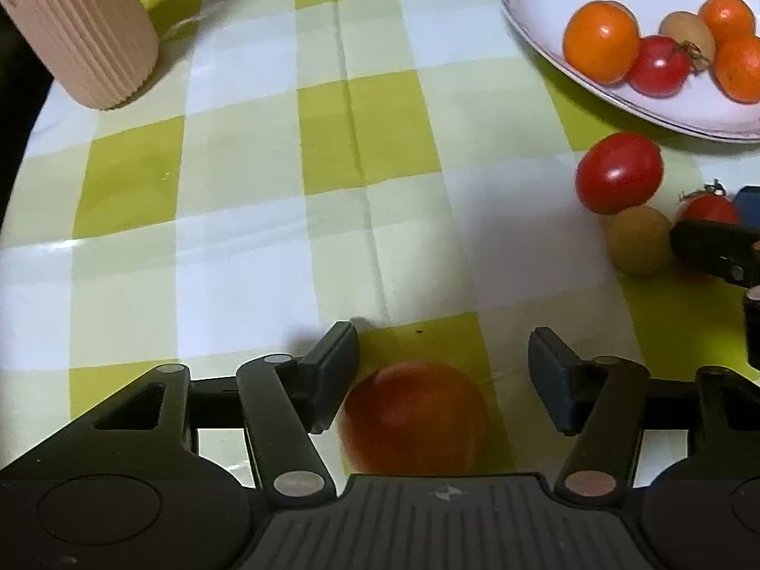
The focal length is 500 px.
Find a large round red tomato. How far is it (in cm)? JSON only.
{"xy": [620, 174], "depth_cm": 17.4}
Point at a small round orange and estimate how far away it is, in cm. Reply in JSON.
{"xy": [745, 67], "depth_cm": 18.9}
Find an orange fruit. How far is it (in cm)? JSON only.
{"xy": [601, 37], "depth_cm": 18.0}
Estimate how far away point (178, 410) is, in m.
0.077
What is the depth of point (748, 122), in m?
0.196
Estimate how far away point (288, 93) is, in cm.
21.2
